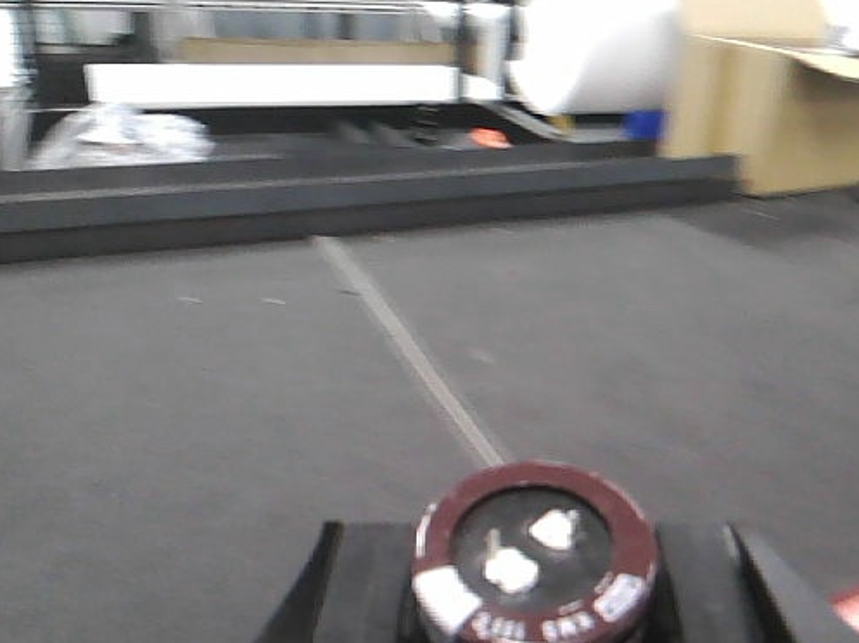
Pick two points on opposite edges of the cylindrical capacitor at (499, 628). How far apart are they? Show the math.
Physical size ~ 2.7 cm
Endpoints: (419, 628), (645, 628)
Size in the image = 645 - 419 = 226 px
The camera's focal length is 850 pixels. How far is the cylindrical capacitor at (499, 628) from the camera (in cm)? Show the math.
Depth = focal length * physical size / size in the image = 850 * 2.7 / 226 = 10.2 cm
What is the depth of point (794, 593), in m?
0.099
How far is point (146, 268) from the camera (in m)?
1.119
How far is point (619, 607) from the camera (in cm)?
9.8
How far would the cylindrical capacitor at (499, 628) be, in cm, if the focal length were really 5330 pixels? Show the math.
Depth = focal length * physical size / size in the image = 5330 * 2.7 / 226 = 63.7 cm
